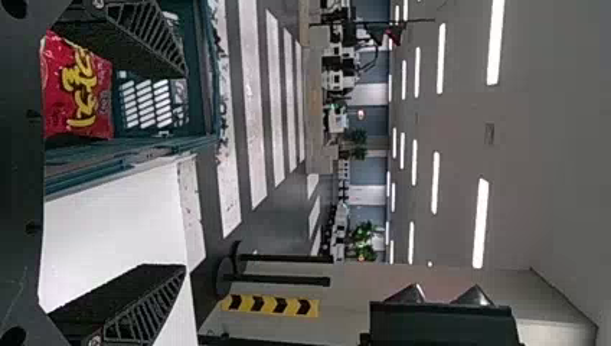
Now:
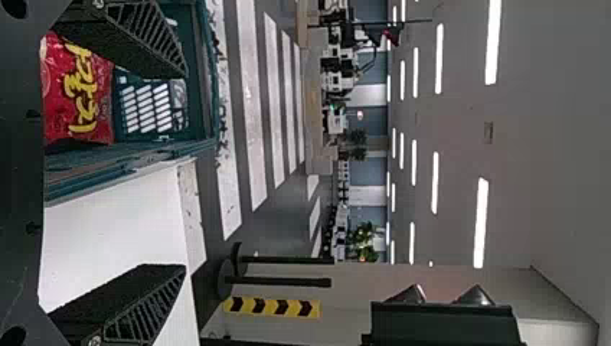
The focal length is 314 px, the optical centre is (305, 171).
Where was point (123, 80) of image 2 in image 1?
[123, 74]
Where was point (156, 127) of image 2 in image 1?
[155, 123]
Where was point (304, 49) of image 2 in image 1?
[306, 48]
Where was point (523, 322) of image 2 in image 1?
[522, 323]
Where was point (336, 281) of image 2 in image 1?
[335, 280]
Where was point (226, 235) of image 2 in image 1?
[226, 234]
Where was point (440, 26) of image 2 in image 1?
[442, 26]
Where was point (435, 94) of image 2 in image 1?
[437, 94]
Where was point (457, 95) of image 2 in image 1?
[458, 96]
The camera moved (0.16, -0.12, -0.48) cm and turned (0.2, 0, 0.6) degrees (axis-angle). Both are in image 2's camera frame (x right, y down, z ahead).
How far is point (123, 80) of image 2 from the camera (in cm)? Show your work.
Same point in image 1: (123, 74)
Lens distortion: small
Without the rotation = (123, 74) rotated by (-0.2, 0, -0.6) degrees = (122, 77)
Parallax in y = 77 - 80 = -3 px, too small to triangulate
Depth ≈ 44.5 cm
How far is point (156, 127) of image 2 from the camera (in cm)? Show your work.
Same point in image 1: (155, 123)
Lens distortion: small
Without the rotation = (155, 123) rotated by (-0.2, 0, -0.6) degrees = (155, 126)
Parallax in x = 155 - 156 = -1 px, too small to triangulate
Depth ≈ 44.7 cm
